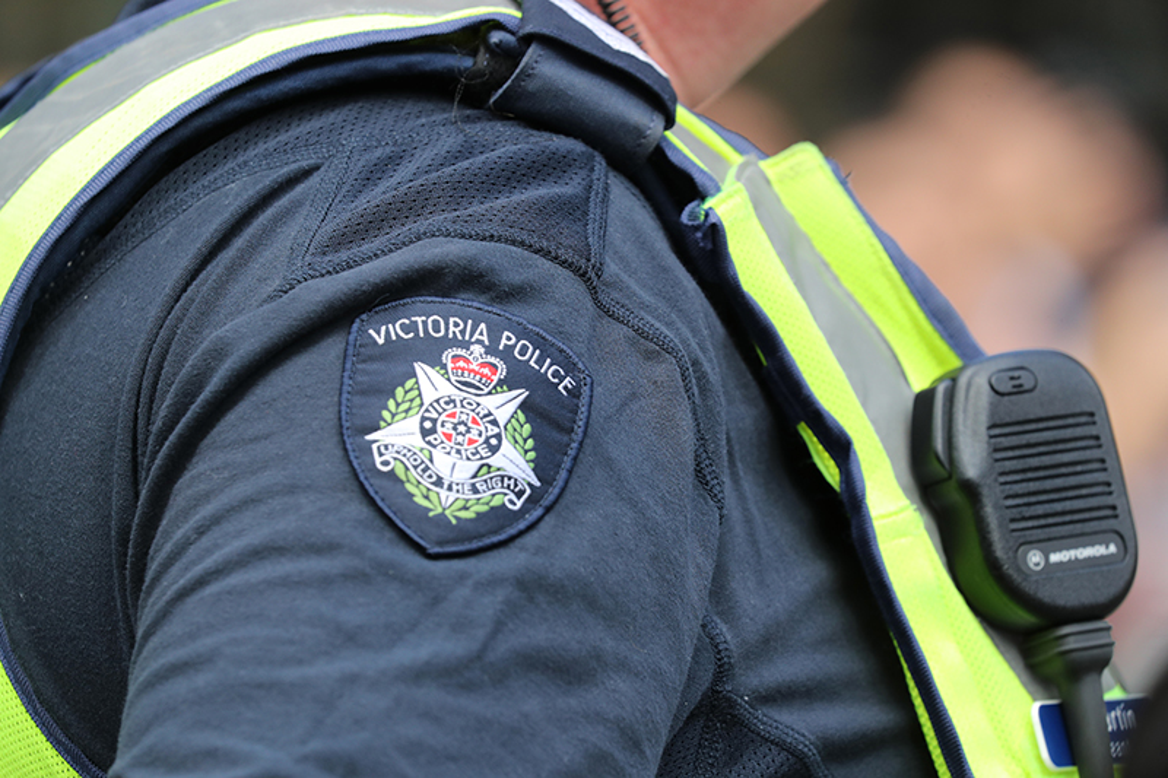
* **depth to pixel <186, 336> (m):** 0.513
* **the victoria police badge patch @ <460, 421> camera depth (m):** 0.470
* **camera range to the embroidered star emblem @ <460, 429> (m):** 0.470
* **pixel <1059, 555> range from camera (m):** 0.680
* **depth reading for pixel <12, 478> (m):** 0.574
